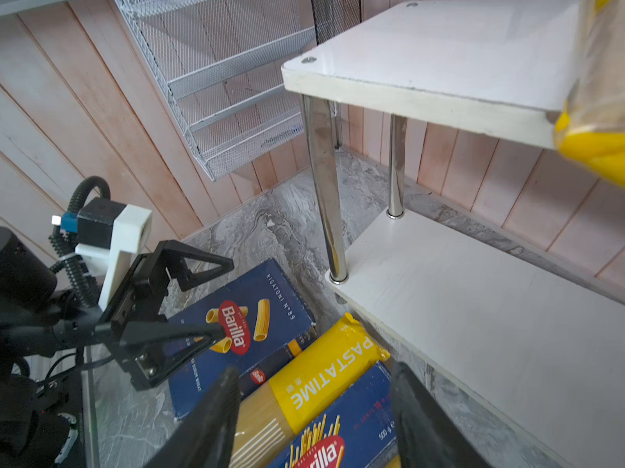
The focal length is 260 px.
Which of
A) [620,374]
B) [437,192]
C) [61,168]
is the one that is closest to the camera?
[620,374]

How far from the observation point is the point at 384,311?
1.189 ft

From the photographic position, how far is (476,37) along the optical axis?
17.8 cm

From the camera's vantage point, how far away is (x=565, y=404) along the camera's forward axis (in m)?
0.270

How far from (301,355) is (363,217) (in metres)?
0.304

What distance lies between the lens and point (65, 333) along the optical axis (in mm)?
242

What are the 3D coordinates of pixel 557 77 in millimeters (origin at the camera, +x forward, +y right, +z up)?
(125, 118, 71)

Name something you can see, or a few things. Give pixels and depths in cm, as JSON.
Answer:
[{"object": "wide Barilla box", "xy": [275, 299], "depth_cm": 40.0}]

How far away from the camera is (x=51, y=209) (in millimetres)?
500

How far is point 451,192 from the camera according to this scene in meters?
0.576

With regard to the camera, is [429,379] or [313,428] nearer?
[313,428]

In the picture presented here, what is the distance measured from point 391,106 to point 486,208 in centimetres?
48.2

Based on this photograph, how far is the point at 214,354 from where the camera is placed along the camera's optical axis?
35.8 centimetres

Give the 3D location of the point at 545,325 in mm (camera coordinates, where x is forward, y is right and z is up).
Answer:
(318, 280, -104)

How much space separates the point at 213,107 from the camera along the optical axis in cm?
55.5

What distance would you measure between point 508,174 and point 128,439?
0.716 metres

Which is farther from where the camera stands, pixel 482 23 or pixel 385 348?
pixel 385 348

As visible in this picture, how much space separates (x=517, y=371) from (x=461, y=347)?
5.6cm
